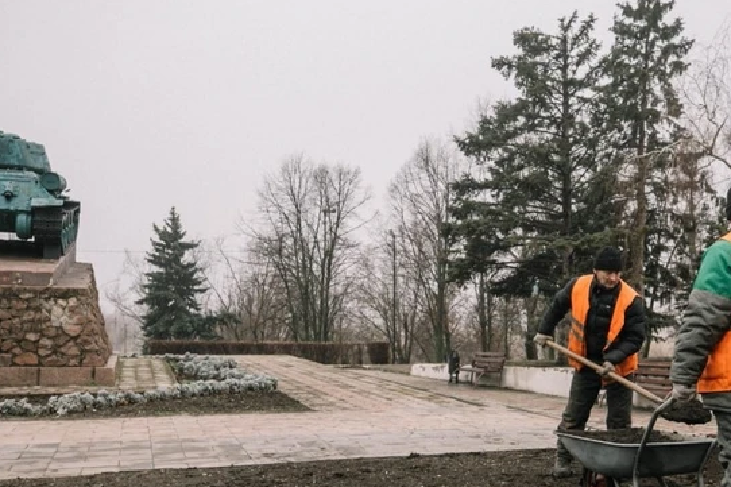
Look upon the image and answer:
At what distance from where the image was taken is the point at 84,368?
40.8ft

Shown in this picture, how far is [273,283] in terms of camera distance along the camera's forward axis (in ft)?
148

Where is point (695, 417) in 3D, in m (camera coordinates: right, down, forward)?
(1.74, 0.91, 3.73)

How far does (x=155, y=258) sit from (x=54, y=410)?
25768 millimetres

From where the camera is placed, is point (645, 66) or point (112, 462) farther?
point (645, 66)

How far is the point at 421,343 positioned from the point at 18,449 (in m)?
36.3

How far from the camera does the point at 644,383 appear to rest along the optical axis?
9.25m

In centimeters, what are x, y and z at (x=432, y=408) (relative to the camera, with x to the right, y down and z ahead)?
(101, 248, 1107)

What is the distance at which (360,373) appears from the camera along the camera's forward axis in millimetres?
21345

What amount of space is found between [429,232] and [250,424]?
88.6 ft

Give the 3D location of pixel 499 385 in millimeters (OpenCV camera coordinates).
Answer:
(3062, 3225, 16651)

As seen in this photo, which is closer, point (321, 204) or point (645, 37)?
point (645, 37)

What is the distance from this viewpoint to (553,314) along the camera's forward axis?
532cm

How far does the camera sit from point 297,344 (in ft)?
104

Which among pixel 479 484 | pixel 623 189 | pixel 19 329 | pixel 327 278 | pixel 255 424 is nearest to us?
pixel 479 484

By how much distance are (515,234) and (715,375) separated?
1740cm

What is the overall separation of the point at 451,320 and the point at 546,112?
19728 millimetres

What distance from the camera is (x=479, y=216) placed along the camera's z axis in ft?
67.1

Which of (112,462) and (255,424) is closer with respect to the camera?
(112,462)

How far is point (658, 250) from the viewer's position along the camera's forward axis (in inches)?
770

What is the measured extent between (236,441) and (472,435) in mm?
2444

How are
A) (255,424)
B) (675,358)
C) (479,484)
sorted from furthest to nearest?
(255,424), (479,484), (675,358)

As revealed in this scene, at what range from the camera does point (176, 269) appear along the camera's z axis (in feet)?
115
